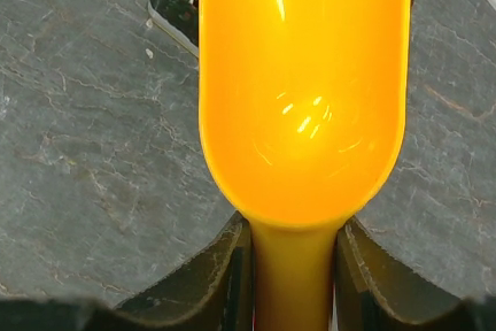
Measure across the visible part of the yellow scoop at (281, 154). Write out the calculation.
Physical size ≈ 5.3 cm
Edges: (204, 154), (396, 154)
Size in pixels = 396 - 204 = 192 px
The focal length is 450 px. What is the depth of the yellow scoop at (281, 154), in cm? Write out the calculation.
Distance from the camera = focal length × physical size / size in pixels = 450 × 5.3 / 192 = 12.4 cm
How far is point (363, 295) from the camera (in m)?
0.081
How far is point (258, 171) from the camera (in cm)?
12.4
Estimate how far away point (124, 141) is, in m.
0.330
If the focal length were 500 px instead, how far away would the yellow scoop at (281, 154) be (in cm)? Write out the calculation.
Distance from the camera = focal length × physical size / size in pixels = 500 × 5.3 / 192 = 13.8 cm
